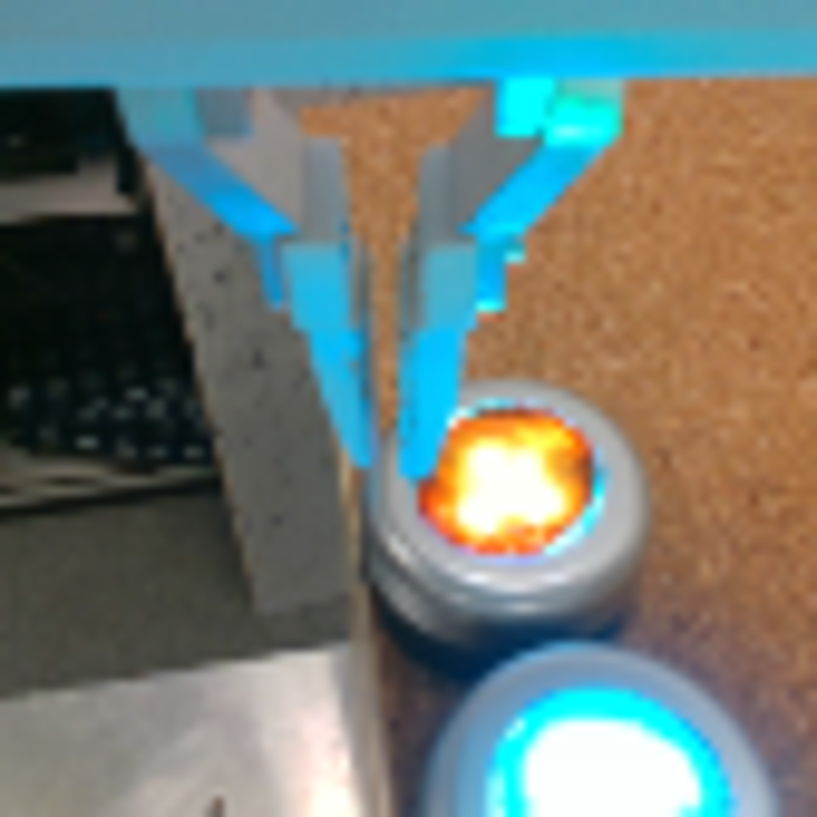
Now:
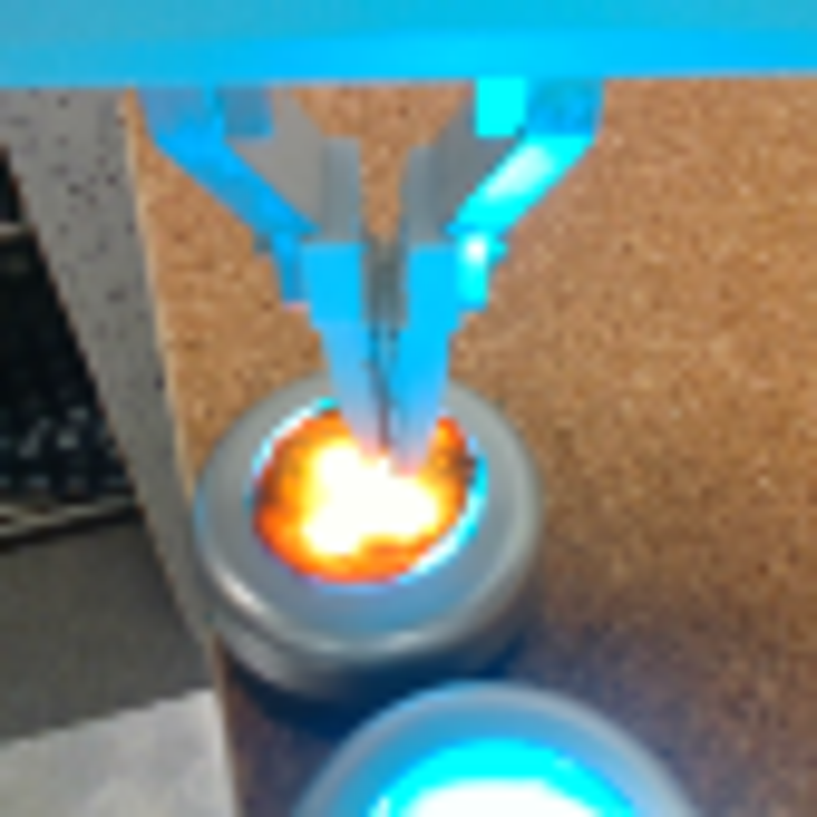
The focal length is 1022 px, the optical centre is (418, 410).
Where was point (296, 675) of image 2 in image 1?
[443, 625]
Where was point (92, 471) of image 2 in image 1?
[176, 441]
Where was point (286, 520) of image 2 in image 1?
[443, 499]
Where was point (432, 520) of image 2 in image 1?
[559, 510]
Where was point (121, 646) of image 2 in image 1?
[191, 610]
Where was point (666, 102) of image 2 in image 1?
[779, 161]
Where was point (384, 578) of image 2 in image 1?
[520, 554]
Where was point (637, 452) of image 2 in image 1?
[727, 473]
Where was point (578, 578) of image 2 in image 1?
[670, 574]
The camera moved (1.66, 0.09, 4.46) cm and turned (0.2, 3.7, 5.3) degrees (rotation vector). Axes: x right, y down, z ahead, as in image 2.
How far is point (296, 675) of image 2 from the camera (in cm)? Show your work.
Match in image 1: (443, 625)
Lens distortion: small
With the camera's turn undone = (443, 625) rotated by (-0.2, -3.7, -5.3) degrees = (397, 629)
Shift in x = 397 - 296 = 101 px
Pixels from centre = 397 - 418 = -21 px
Depth = (focal length × move right - pixels from centre × move ahead) / shift = (1022 × 1.66 - (-21) × 4.46) / 101 = (1696.52 - (-93.66)) / 101 = 1790.18 / 101 = 17.7 cm
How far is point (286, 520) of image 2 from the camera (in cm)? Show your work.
Match in image 1: (443, 499)
Lens distortion: small
With the camera's turn undone = (443, 499) rotated by (-0.2, -3.7, -5.3) degrees = (385, 503)
Shift in x = 385 - 286 = 99 px
Pixels from centre = 385 - 418 = -33 px
Depth = (focal length × move right - pixels from centre × move ahead) / shift = (1022 × 1.66 - (-33) × 4.46) / 99 = (1696.52 - (-147.18)) / 99 = 1843.7 / 99 = 18.6 cm
